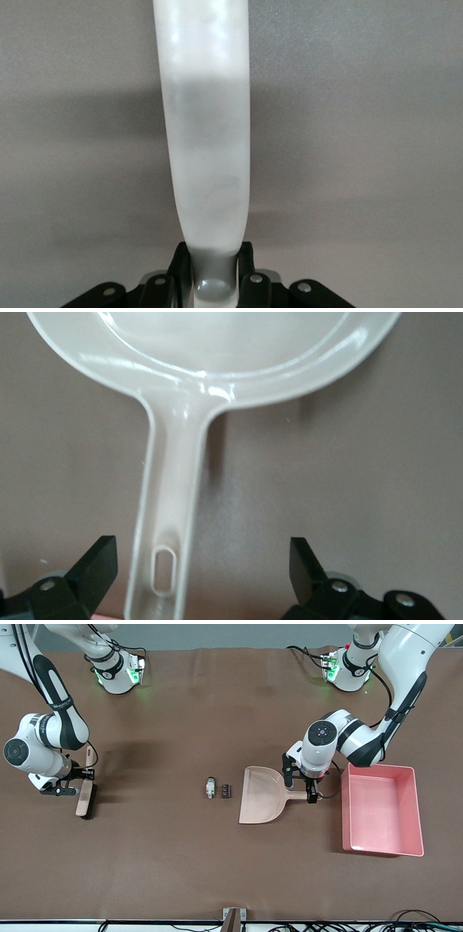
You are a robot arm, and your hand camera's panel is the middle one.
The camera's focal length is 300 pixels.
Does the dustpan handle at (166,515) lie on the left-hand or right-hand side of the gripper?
Left
